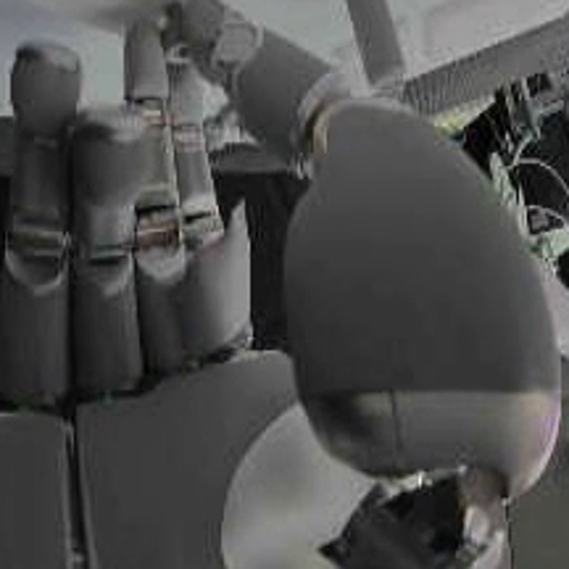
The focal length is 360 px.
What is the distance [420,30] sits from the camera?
207mm

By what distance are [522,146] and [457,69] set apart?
0.920 m

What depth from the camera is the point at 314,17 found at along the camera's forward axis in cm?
15.3

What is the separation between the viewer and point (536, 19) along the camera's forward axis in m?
0.248

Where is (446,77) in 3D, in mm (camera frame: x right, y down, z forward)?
(206, -191, 378)

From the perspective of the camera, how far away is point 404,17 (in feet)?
0.598

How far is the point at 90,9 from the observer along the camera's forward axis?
89mm

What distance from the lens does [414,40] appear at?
0.738 ft

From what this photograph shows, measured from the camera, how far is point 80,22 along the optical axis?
0.102m

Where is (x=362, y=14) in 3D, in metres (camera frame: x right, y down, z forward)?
(0.030, -0.077, 0.110)

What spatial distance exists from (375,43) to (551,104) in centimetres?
127.5

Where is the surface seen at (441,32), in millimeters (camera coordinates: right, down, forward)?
(123, -143, 221)

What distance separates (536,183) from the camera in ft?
3.588

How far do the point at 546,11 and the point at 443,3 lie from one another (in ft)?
0.544

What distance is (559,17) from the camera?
26.1 centimetres
